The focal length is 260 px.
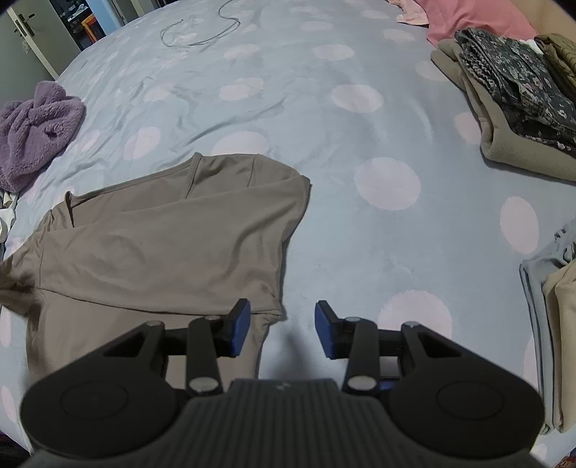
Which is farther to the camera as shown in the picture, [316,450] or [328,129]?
[328,129]

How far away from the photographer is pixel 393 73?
356 mm

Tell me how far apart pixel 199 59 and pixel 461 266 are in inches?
23.55

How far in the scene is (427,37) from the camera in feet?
1.323

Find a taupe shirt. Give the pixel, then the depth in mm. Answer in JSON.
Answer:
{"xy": [162, 245], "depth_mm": 277}

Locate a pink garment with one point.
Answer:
(475,18)

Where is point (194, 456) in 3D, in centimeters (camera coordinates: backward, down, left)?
(-3.5, 3.8, 1.6)

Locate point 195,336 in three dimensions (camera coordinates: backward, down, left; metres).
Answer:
(-0.083, 0.031, 0.029)

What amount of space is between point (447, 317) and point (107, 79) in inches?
36.36

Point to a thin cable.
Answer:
[207,42]

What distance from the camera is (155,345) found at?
7.4cm

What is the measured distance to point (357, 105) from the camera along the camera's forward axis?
1.087ft

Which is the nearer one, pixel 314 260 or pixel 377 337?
pixel 377 337

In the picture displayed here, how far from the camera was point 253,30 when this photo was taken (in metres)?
0.496

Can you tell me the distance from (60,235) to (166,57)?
0.504 meters

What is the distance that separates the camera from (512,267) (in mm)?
214

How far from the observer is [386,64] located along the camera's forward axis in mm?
369

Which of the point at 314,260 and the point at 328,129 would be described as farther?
the point at 328,129

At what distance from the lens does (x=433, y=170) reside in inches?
10.76

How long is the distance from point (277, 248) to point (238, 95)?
27.5 centimetres
